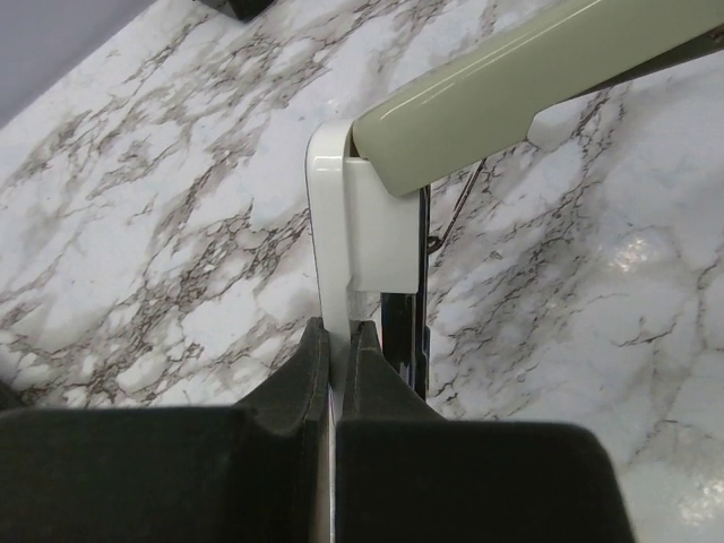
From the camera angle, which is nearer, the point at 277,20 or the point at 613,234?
the point at 613,234

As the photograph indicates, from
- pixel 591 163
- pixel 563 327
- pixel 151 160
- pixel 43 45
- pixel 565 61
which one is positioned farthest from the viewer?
pixel 43 45

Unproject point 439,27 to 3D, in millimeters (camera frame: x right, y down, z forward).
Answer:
(55, -183, 323)

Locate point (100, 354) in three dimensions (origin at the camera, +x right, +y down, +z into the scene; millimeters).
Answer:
(-190, 56, 315)

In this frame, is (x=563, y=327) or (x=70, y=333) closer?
(x=563, y=327)

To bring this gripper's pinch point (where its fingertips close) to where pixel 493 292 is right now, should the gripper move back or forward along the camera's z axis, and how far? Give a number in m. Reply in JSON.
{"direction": "forward", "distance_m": 0.100}

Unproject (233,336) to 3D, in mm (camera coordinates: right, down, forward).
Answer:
(-86, 39, 288)

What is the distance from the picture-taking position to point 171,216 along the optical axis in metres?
0.339

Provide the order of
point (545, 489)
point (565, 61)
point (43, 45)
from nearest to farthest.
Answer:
1. point (545, 489)
2. point (565, 61)
3. point (43, 45)

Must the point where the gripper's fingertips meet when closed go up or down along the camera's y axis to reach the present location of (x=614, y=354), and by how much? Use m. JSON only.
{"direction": "down", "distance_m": 0.020}

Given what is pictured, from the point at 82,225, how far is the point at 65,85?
18.0cm

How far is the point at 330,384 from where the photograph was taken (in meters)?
0.093

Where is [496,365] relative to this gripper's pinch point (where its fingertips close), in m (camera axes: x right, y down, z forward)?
(0.076, 0.029, 0.087)

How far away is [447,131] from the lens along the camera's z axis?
9.6 centimetres

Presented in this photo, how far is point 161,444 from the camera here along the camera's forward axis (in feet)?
0.105

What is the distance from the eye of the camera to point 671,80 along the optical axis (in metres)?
0.259

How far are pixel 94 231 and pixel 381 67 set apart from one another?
0.864 ft

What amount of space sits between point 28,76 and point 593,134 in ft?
1.699

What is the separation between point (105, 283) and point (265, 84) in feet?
0.657

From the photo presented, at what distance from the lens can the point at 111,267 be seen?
0.340 metres

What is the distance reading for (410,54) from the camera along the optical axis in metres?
0.323

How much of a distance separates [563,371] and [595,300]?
0.042 metres

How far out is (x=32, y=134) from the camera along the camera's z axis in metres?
0.428

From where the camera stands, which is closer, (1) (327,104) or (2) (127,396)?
(2) (127,396)

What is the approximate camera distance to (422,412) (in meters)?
0.077

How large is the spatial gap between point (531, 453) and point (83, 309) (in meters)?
0.379

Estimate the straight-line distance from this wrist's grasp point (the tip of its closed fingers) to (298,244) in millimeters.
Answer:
158
